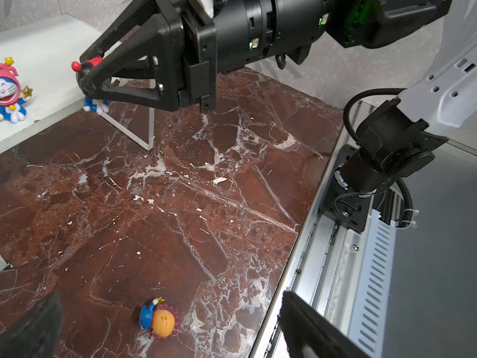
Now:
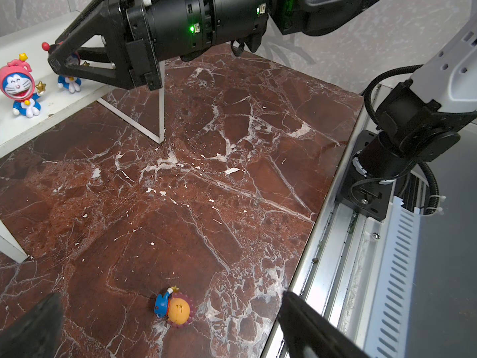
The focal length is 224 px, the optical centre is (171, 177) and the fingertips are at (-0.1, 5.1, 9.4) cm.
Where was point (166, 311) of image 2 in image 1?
[151, 323]
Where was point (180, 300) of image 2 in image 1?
[165, 312]
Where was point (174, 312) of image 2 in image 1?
[159, 324]
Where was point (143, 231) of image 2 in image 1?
[129, 240]
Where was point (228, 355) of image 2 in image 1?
out of view
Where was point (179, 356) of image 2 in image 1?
out of view
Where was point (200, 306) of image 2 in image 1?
[185, 318]
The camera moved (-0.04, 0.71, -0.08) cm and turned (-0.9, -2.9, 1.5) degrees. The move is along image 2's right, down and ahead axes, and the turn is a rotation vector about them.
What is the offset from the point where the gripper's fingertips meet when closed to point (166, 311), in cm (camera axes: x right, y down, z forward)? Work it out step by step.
In image 1: (151, 323)
Lens distortion: small
Without the rotation = (151, 323) rotated by (0.9, 2.9, -1.5) degrees = (166, 318)
Shift in y = 318 − 311 = 7 px, too small to triangulate
Estimated depth ≈ 26.5 cm
Right of the camera ≈ -0.6 cm
Down from the camera ≈ 14.8 cm
From the fingertips = (right, down, depth) − fingertips = (-0.6, 14.8, 26.5) − (-0.1, 5.1, 9.4) = (-0.5, 9.7, 17.1) cm
Would closing now pinch that exact spot? no
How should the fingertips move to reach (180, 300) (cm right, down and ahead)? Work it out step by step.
In image 1: (165, 312)
Lens distortion: small
Without the rotation = (165, 312) rotated by (0.9, 2.9, -1.5) degrees = (180, 307)
Shift in y = 307 − 300 = 7 px, too small to triangulate
Estimated depth ≈ 26.5 cm
Right of the camera ≈ 1.1 cm
Down from the camera ≈ 13.5 cm
From the fingertips = (right, down, depth) − fingertips = (1.1, 13.5, 26.5) − (-0.1, 5.1, 9.4) = (1.2, 8.4, 17.1) cm
Would closing now pinch that exact spot? no
